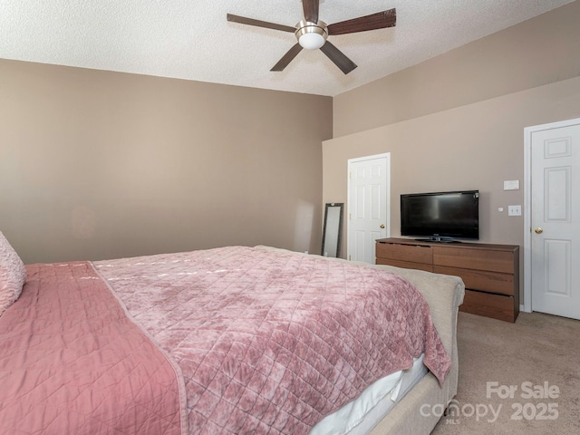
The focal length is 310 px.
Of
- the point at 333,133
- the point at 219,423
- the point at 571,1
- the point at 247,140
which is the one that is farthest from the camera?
the point at 333,133

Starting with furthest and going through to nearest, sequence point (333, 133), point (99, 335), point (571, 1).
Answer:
1. point (333, 133)
2. point (571, 1)
3. point (99, 335)

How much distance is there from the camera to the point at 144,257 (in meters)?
2.52

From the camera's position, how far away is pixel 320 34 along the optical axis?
99.7 inches

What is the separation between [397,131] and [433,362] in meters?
3.61

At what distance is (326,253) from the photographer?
5406 millimetres

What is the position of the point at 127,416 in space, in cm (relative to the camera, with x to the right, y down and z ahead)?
(-35, 43, 65)

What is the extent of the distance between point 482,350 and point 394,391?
1.55 m

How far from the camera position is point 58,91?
3637 mm

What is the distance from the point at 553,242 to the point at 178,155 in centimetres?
457

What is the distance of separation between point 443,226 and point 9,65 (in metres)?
5.42

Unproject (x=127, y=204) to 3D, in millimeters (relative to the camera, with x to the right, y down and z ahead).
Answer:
(-2115, -171, 3967)

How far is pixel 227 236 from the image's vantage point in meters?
4.64

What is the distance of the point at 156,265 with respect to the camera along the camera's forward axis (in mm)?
2127

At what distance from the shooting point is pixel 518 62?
3.54m

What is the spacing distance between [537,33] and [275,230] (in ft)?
13.4

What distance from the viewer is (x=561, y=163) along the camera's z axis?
3.10m

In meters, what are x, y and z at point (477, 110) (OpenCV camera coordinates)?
(2.23, -1.28, 3.64)

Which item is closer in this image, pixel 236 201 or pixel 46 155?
pixel 46 155

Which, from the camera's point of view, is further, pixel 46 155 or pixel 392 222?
pixel 392 222

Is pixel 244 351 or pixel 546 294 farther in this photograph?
pixel 546 294

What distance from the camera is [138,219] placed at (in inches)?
159

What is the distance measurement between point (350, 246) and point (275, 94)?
279 cm
